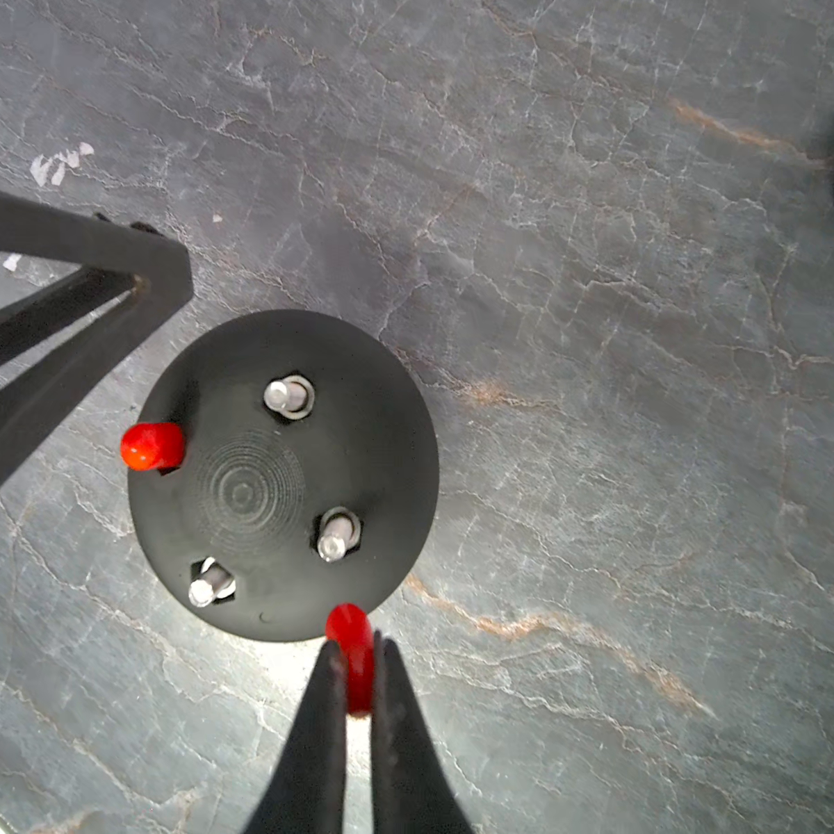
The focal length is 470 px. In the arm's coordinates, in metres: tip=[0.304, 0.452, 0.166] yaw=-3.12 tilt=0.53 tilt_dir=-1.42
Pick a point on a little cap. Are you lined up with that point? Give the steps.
Little cap: pixel (353, 661)
Spot straight below the gripper: (355, 672)
Gap right in the image ≈ 0.000 m
Gap up in the image ≈ 0.004 m
Image right, in the arm's axes = (cos(yaw), sin(yaw)) = (cos(-3.12), sin(-3.12)) = (-1.000, -0.022)
Image up, in the arm's axes = (-sin(yaw), cos(yaw)) = (0.022, -1.000)
Move = gap right × image right + gap up × image up = 0.000 × (-1.000, -0.022) + 0.004 × (0.022, -1.000) = (0.000, -0.004) m
New position = tip + move = (0.304, 0.452) + (0.000, -0.004) = (0.304, 0.448) m
Length of the move = √(0.000² + (-0.004)²) = 0.004 m
Lined up (within 0.02 m)? 0.004 < 0.02, so yes
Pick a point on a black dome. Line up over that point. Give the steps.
Black dome: pixel (258, 497)
Spot straight below the gripper: (355, 672)
Gap right in the image ≈ -0.029 m
Gap up in the image ≈ 0.028 m
Image right, in the arm's axes = (cos(yaw), sin(yaw)) = (cos(-3.12), sin(-3.12)) = (-1.000, -0.022)
Image up, in the arm's axes = (-sin(yaw), cos(yaw)) = (0.022, -1.000)
Move = gap right × image right + gap up × image up = -0.029 × (-1.000, -0.022) + 0.028 × (0.022, -1.000) = (0.030, -0.027) m
New position = tip + move = (0.304, 0.452) + (0.030, -0.027) = (0.334, 0.425) m
Length of the move = √(0.030² + (-0.027)²) = 0.040 m
Lined up to begin with (within 0.02 m)? 0.040 ≥ 0.02, so no
